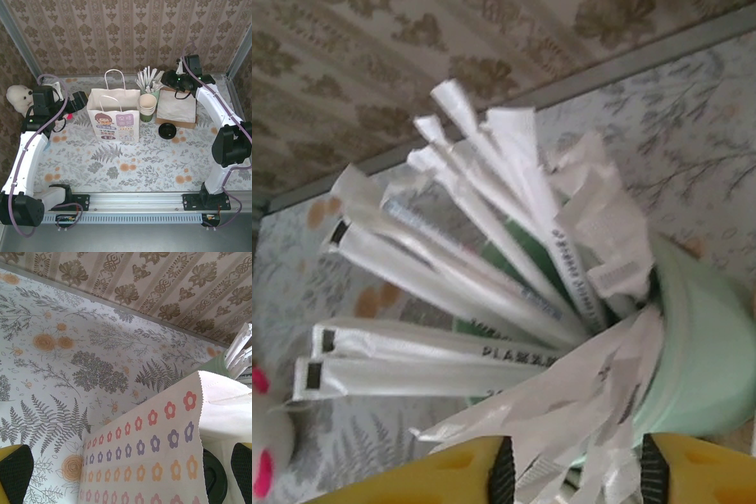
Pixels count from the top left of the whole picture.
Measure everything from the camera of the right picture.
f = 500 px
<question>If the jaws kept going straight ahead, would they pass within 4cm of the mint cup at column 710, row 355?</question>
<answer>No</answer>
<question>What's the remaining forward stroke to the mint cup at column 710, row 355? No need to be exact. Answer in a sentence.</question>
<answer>The along-axis distance from the fingertips to the mint cup at column 710, row 355 works out to 10cm.</answer>
